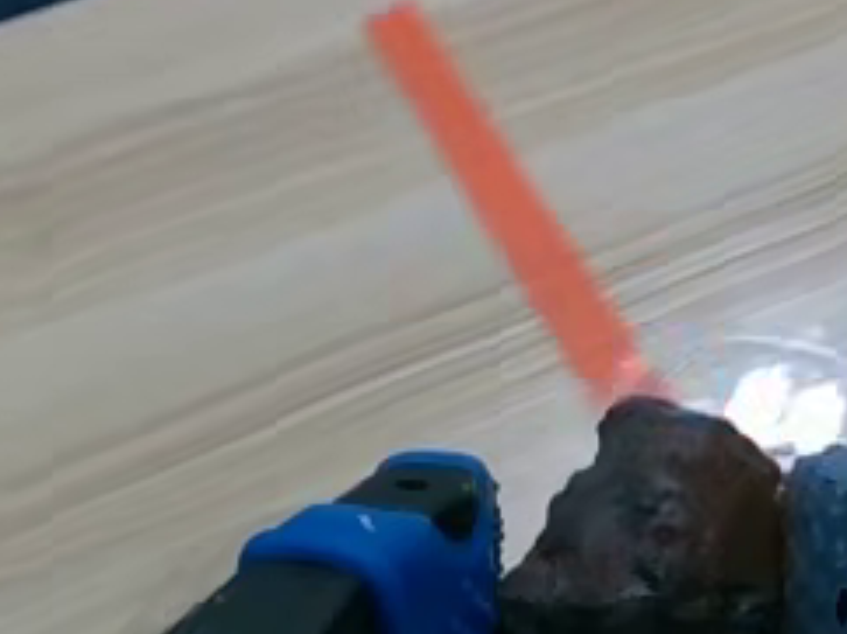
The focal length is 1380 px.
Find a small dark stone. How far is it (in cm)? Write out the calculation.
Location: (645, 597)
Endpoints: (526, 557), (780, 578)
Span in the image = sqrt((780 - 526)^2 + (578 - 557)^2) = 255 px
True span ≈ 2.6 cm
Depth = focal length * true span / span in the image = 1380 * 2.6 / 255 = 14.1 cm
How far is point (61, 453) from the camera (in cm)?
38.9
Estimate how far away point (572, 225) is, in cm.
42.3
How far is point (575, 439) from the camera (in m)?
0.380
